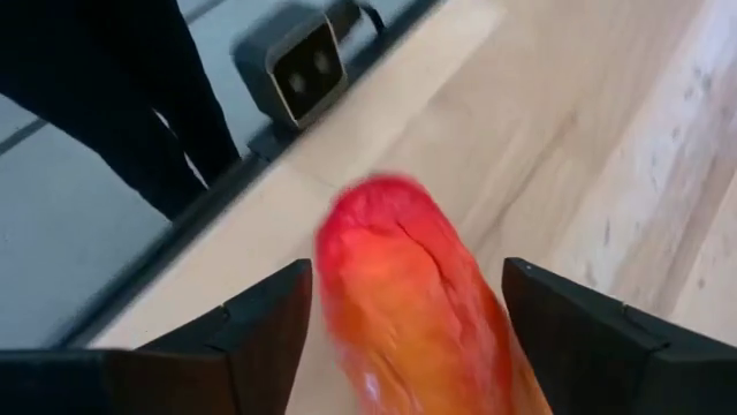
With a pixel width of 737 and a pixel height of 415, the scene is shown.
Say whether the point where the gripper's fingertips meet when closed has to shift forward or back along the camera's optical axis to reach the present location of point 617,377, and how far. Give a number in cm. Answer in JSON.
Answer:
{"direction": "back", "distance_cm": 4.6}

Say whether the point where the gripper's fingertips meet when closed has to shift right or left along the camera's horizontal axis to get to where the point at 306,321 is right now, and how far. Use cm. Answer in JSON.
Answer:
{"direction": "left", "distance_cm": 2.8}

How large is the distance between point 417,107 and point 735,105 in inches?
6.16

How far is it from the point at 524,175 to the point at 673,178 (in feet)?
0.21

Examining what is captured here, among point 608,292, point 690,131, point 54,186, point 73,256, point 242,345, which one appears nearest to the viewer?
point 242,345

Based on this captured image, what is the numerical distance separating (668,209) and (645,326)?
12.8 centimetres

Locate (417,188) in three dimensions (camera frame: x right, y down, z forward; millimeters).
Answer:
(16, -7, 126)

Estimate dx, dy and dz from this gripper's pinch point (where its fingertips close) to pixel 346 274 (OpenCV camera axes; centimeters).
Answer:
(-1.8, 0.2, 0.4)

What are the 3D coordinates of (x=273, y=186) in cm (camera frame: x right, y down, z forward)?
(-5.0, -1.2, 19.2)

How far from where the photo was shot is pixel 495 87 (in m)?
0.21

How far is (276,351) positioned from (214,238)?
11.8 cm

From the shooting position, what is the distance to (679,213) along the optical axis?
15.9 cm

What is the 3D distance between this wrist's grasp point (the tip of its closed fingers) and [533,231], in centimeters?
8.2

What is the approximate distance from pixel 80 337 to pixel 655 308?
0.794 ft

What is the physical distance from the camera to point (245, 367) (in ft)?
0.21

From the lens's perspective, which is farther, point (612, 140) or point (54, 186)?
point (54, 186)

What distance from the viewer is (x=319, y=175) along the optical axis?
0.19 meters

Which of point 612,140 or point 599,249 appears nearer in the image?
point 599,249

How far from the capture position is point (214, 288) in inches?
6.59

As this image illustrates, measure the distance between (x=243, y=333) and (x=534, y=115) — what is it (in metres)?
0.18

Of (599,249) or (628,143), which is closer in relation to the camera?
(599,249)

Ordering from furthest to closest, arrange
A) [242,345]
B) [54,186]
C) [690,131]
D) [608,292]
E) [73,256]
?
1. [54,186]
2. [73,256]
3. [690,131]
4. [608,292]
5. [242,345]

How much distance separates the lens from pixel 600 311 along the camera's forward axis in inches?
2.77

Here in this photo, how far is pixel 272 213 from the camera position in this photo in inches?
7.23

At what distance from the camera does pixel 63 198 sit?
130.4 centimetres

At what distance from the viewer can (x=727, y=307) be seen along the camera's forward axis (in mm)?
139

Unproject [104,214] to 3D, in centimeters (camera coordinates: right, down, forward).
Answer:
(-90.4, 2.0, 124.9)
